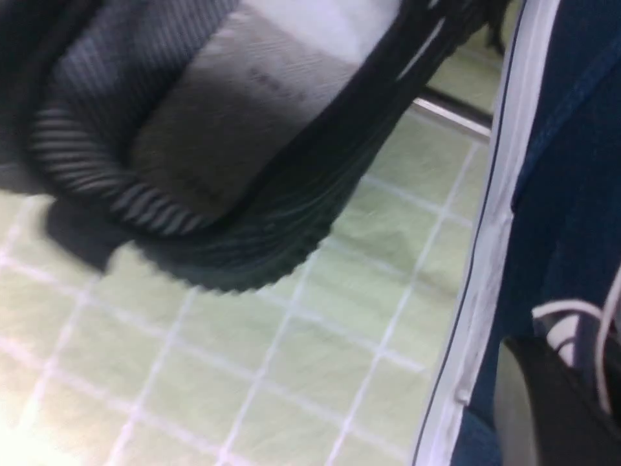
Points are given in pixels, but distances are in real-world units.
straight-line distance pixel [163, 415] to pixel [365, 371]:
10.3 centimeters
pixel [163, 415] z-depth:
29.3 centimeters
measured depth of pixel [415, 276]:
28.9 centimeters
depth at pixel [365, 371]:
28.6 centimeters
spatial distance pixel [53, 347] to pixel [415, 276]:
18.7 centimeters
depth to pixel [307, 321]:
29.1 centimeters
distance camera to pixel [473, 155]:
29.5 centimeters
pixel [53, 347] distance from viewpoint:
30.1 centimeters
